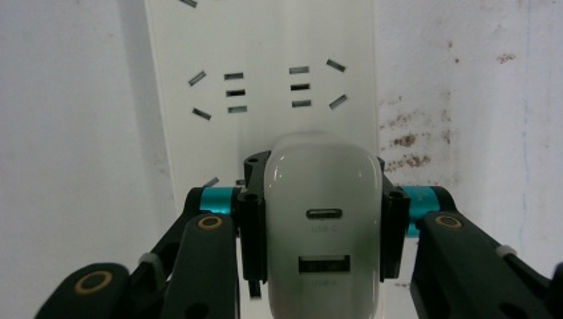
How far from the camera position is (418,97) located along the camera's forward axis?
138mm

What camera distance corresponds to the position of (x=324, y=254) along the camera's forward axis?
3.16 inches

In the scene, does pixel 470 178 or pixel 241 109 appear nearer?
pixel 241 109

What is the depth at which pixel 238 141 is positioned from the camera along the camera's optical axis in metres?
0.113

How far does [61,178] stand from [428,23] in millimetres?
194

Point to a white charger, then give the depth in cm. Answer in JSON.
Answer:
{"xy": [323, 225], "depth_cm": 7.9}

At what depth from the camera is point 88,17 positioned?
13.2cm

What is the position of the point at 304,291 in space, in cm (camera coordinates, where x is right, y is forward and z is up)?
(0.7, 8.2, -3.8)

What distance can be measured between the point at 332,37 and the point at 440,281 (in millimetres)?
86

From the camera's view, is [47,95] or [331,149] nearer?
[331,149]

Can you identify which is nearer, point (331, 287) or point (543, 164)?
point (331, 287)

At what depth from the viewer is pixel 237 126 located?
0.112 m

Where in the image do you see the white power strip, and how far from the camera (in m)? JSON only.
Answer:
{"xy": [266, 100], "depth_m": 0.111}

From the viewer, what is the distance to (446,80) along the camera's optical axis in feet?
0.450

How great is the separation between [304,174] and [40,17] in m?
0.147

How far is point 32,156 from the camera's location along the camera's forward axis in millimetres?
143

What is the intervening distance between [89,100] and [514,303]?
16.8 cm

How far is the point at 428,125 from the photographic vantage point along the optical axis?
0.141m

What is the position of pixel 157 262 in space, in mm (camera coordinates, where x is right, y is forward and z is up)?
(-29, 67, -24)
